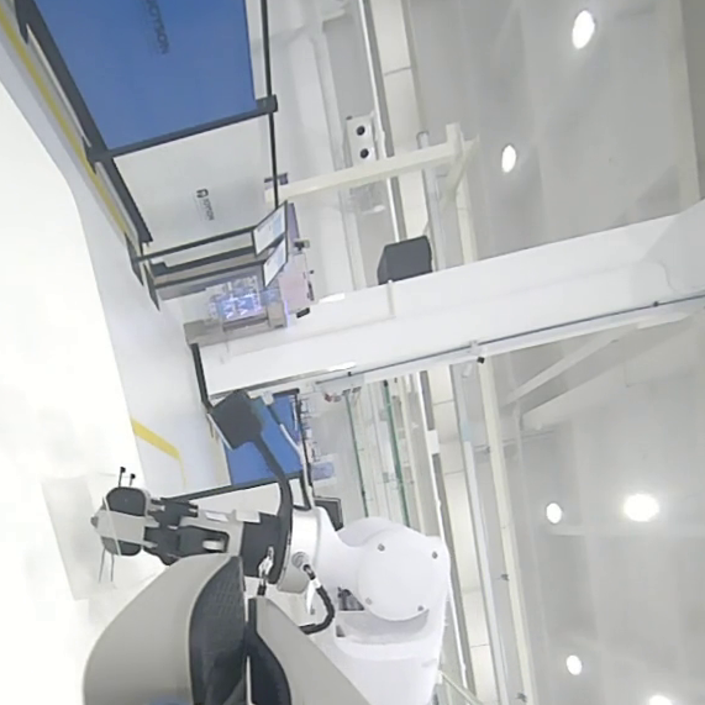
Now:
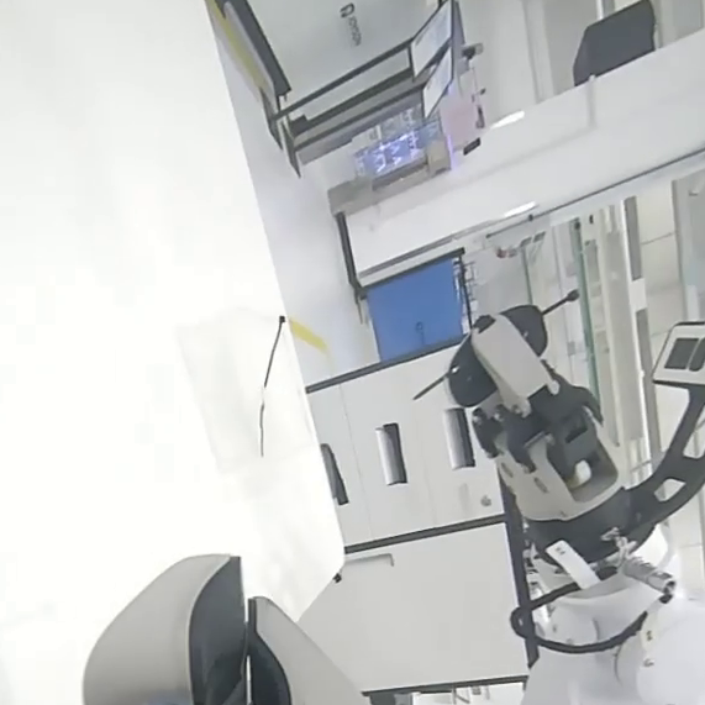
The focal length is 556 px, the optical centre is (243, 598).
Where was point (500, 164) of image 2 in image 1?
[325, 330]
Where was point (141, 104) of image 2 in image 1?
[24, 307]
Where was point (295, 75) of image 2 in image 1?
[157, 230]
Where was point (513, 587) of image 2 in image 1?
hidden
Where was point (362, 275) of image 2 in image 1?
[213, 397]
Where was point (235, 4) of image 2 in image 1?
[105, 165]
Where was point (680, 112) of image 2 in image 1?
[453, 314]
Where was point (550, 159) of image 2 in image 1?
[361, 333]
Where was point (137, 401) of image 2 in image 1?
[8, 545]
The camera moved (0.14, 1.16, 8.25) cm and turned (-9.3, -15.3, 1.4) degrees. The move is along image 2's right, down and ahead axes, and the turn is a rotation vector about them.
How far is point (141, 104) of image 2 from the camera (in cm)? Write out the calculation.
In image 1: (24, 307)
Lens distortion: small
Corrected for the turn = (24, 307) rotated by (9.3, 15.3, -1.4) degrees = (161, 211)
Shift in y = 211 - 104 = 107 px
Pixels from centre = 211 - 598 = -387 px
Depth = (focal length · move down - pixels from centre · move ahead) / shift = (556 · 1.16 - (-387) · 8.25) / 107 = (644.96 - (-3192.75)) / 107 = 3837.71 / 107 = 35.9 cm
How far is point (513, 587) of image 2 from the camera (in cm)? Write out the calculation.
In image 1: hidden, so can't triangulate
Depth by eye ≈ 121.5 cm
